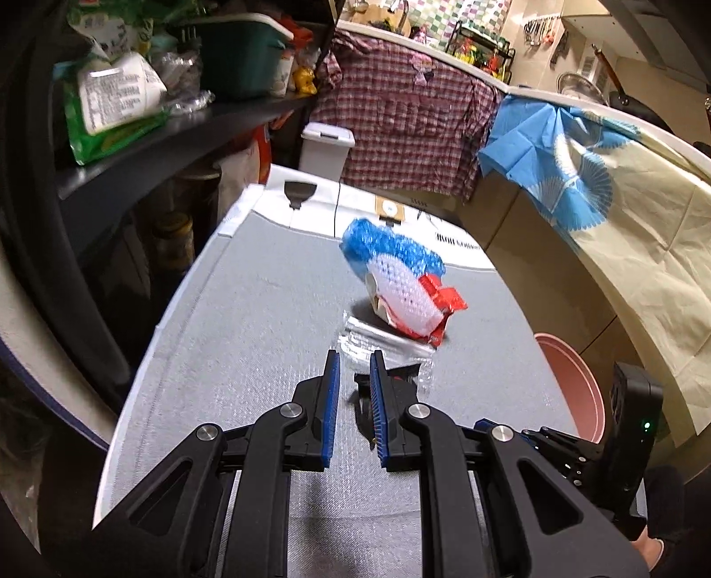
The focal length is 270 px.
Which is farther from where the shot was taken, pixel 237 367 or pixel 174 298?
pixel 174 298

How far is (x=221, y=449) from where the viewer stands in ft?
0.198

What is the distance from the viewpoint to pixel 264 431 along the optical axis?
2.64 inches

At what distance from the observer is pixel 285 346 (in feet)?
0.770

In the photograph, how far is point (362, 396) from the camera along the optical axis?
217mm

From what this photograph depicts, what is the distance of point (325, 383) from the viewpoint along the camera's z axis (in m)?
0.096

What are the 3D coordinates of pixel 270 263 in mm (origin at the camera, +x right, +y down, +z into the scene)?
(-98, -30, 305)

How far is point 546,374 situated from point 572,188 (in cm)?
54.0

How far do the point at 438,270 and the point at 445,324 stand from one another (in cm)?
11.0

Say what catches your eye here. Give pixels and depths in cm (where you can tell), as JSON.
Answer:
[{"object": "pink basin", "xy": [573, 391], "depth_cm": 41.0}, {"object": "green box", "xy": [240, 49]}, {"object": "white bin", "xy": [327, 147], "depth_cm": 87.0}]

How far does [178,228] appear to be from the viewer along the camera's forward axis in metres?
0.371

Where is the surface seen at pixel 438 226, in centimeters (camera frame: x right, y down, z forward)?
(16.0, -12.2, 50.3)

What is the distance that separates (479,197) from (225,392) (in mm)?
1219

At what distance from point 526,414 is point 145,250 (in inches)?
22.56

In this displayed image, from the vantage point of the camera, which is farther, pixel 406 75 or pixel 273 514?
pixel 406 75

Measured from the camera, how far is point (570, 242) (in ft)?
1.750

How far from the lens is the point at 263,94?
44.8 cm

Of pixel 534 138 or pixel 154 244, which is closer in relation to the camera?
pixel 154 244
